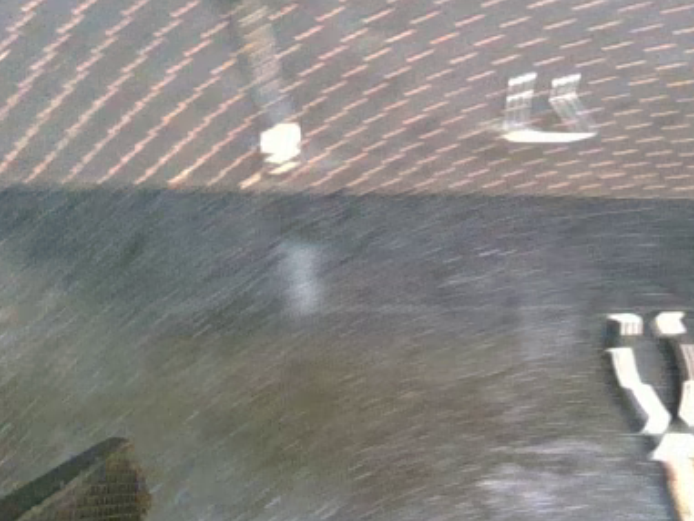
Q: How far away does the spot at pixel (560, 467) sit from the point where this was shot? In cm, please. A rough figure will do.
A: around 36 cm
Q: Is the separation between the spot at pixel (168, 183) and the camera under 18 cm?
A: no
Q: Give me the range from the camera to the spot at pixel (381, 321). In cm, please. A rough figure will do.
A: around 41 cm
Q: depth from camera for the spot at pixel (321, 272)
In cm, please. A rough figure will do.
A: around 43 cm
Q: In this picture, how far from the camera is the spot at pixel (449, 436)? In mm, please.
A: around 369 mm
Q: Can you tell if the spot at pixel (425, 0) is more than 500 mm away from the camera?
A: no
